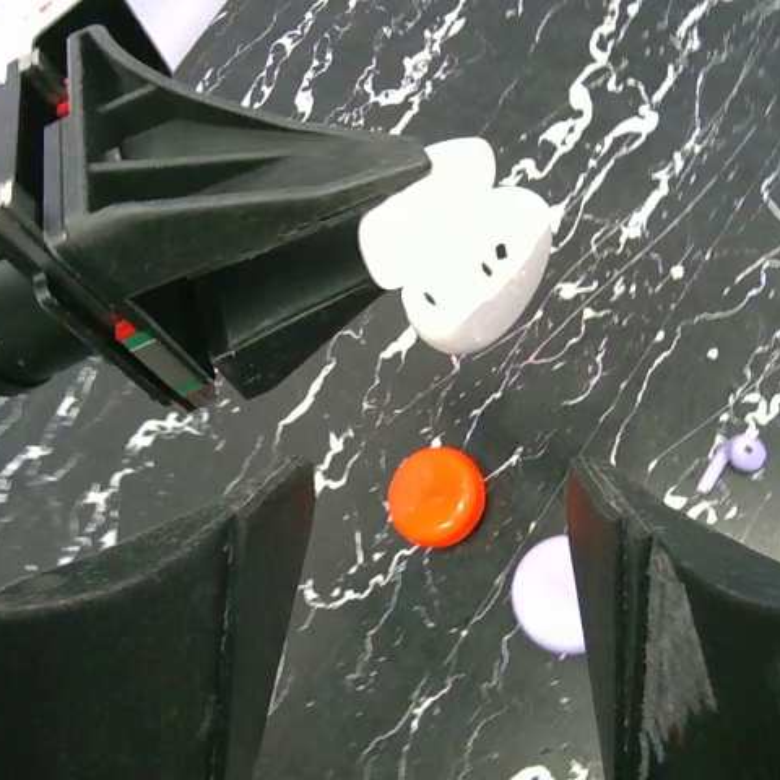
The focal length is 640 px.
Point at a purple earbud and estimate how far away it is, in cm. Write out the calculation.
Position in the image: (745, 454)
Edges: (703, 472), (764, 445)
Span in pixels = √((764 − 703)² + (472 − 445)²) = 67 px
Actual span ≈ 2.8 cm
Distance from the camera = focal length × actual span ÷ span in pixels = 640 × 2.8 ÷ 67 = 26.7 cm
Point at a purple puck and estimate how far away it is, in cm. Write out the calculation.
Position in the image: (546, 610)
Edges: (536, 545), (553, 653)
Span in pixels = √((553 − 536)² + (653 − 545)²) = 109 px
Actual span ≈ 4.5 cm
Distance from the camera = focal length × actual span ÷ span in pixels = 640 × 4.5 ÷ 109 = 26.4 cm
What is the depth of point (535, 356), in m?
0.34
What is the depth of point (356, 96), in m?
0.46
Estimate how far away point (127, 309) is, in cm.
15.1
